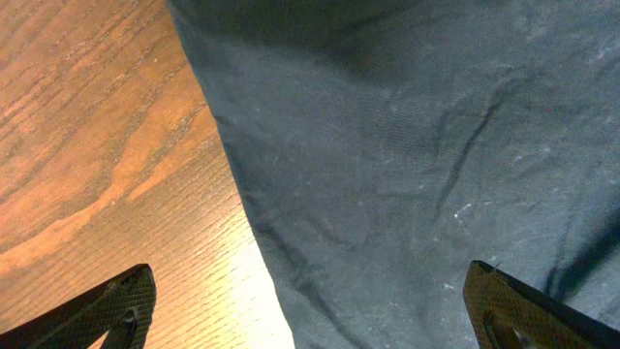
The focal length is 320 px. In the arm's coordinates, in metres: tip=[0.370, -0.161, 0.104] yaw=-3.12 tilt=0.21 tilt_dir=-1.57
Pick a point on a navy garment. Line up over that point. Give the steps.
Navy garment: pixel (417, 115)
Spot straight below the gripper: (307, 191)
Gap right in the image ≈ 0.059 m
Gap up in the image ≈ 0.050 m
Image right, in the arm's axes = (cos(yaw), sin(yaw)) = (cos(-3.12), sin(-3.12)) = (-1.000, -0.022)
Image up, in the arm's axes = (-sin(yaw), cos(yaw)) = (0.022, -1.000)
Move = gap right · image right + gap up · image up = 0.059 · (-1.000, -0.022) + 0.050 · (0.022, -1.000) = (-0.058, -0.051) m
Target = tip + move = (0.370, -0.161) + (-0.058, -0.051) = (0.312, -0.212) m
Distance to move = √((-0.058)² + (-0.051)²) = 0.077 m
Lined up already (within 0.02 m)? 0.077 ≥ 0.02, so no
